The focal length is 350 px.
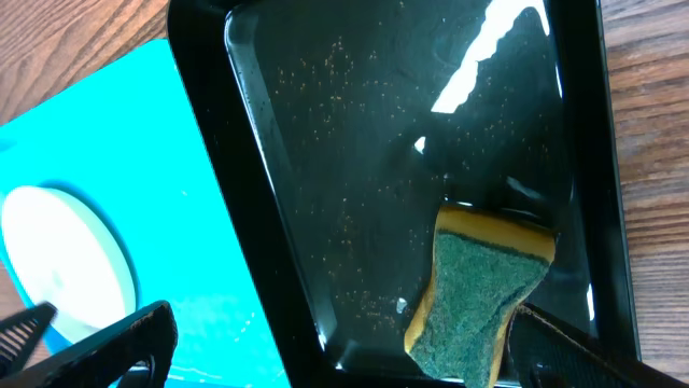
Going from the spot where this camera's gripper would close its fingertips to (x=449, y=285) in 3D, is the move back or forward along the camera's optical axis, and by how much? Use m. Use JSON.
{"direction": "forward", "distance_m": 0.080}

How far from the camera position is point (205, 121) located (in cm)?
19.8

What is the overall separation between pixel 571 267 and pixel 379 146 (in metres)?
0.12

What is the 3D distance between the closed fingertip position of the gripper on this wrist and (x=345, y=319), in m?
0.16

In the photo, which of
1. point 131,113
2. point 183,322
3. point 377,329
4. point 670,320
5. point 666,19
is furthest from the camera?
point 183,322

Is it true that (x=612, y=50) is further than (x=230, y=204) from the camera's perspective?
No

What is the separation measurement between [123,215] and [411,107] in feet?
0.91

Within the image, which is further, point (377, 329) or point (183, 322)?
point (183, 322)

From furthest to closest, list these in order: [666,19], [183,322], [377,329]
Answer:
1. [183,322]
2. [377,329]
3. [666,19]

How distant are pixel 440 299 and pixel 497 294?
29 mm

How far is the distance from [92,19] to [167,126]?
102 mm

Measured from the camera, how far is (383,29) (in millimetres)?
178

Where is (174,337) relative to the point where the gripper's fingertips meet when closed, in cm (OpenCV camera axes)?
(-4.6, 0.5, 0.2)

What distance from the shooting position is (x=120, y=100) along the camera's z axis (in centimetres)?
27.3

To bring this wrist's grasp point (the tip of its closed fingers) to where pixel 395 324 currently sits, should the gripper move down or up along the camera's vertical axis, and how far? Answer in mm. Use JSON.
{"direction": "down", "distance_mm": 52}

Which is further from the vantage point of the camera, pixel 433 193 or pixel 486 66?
pixel 433 193

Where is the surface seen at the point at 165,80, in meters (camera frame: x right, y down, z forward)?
(-0.125, -0.080, 0.247)

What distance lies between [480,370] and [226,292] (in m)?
0.20

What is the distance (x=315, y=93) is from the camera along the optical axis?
0.666 ft

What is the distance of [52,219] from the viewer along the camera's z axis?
35.6 centimetres

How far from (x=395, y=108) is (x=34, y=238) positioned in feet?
1.40

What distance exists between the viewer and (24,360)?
0.994ft

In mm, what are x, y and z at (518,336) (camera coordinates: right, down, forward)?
(46, 38, 91)

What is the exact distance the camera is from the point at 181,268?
0.30 metres

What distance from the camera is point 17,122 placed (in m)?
0.34

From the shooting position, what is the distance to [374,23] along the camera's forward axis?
17.9cm

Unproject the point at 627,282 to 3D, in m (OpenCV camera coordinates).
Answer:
(0.109, 0.034, 0.132)
